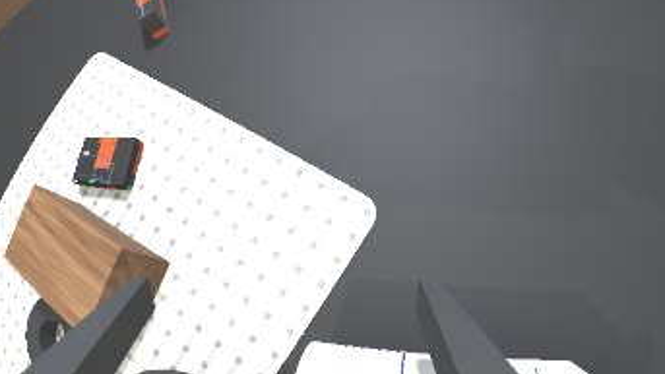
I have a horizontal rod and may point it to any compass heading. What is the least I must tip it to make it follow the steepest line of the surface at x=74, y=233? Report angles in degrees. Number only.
0
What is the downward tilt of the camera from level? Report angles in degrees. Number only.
69
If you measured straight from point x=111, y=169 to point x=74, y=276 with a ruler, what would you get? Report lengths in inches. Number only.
4
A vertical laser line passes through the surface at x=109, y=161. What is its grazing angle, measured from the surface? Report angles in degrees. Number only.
90
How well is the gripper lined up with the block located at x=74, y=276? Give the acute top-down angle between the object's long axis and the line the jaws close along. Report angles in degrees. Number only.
26
